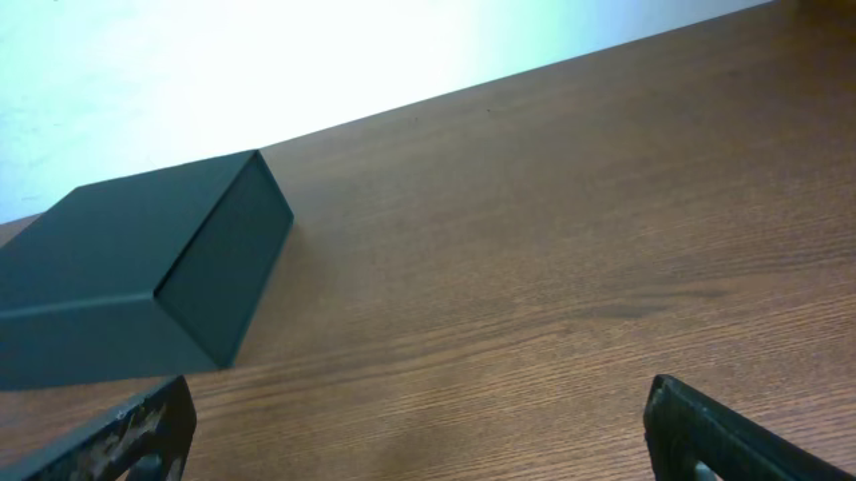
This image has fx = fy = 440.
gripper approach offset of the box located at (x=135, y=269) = 17.6 centimetres
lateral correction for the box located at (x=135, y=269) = Left
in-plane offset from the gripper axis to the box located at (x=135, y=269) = Left 19.1 centimetres, down 6.4 centimetres
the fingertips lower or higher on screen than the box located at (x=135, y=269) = Lower
